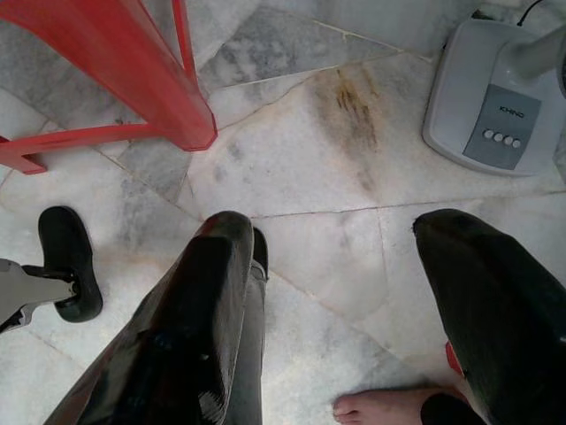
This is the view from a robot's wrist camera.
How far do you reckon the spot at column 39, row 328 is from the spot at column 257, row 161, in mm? 475
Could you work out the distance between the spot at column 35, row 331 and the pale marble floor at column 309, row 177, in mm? 545
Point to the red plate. red plate not found
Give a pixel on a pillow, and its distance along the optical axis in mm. not found
